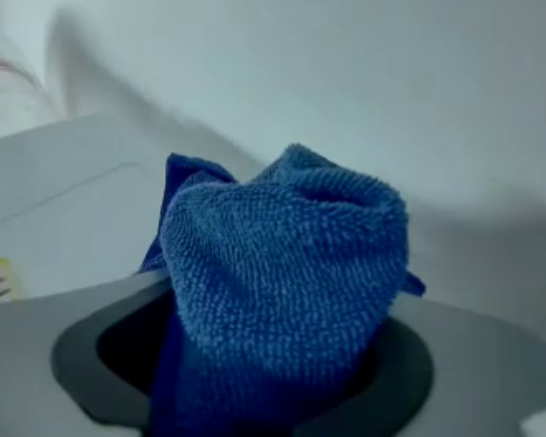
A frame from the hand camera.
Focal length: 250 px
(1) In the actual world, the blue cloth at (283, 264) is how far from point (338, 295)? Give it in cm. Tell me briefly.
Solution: Looks like 1.8 cm.
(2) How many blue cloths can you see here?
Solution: There is one blue cloth.
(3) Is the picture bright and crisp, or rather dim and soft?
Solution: It is rather dim and soft, with muted light and slightly blurry detail.
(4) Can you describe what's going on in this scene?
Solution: A bunched-up blue cloth with a nubby texture sits in the middle of the view, in front of a dark, rounded shape on a grey surface. Behind it are a pale surface and a plain, light background with soft shadows.
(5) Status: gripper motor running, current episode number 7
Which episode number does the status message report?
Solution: Episode 7
